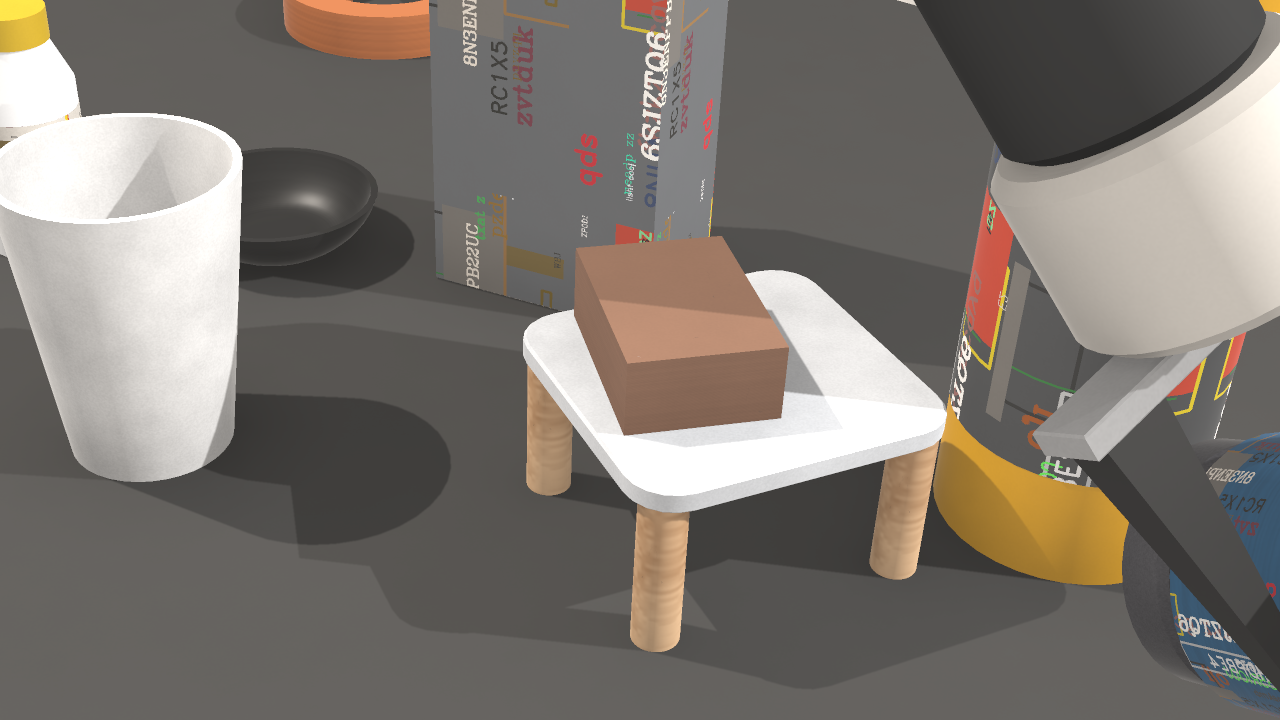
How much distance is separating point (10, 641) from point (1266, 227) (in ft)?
1.248

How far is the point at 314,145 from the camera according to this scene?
0.784m

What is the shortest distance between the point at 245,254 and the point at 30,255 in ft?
0.526

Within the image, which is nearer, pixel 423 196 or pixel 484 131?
pixel 484 131

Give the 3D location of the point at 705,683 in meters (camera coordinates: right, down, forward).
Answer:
(0.020, 0.097, 0.488)

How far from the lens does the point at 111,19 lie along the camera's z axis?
0.906 meters

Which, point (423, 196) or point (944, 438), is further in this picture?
point (423, 196)

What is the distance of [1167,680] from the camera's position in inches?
19.59

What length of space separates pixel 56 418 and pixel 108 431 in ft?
0.179

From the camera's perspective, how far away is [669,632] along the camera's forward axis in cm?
49.5

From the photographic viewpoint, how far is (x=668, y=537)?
18.64 inches

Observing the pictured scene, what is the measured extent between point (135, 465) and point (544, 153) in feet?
0.636

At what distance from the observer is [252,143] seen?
78.2 centimetres

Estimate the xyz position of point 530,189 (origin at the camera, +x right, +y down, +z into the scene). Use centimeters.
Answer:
(-4.3, -6.7, 64.0)

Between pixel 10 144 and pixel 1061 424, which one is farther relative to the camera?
pixel 10 144

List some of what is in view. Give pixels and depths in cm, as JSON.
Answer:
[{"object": "bowl", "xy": [300, 204], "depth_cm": 72.0}]

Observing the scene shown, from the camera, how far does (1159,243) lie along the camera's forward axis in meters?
0.283

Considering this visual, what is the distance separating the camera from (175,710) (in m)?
0.468
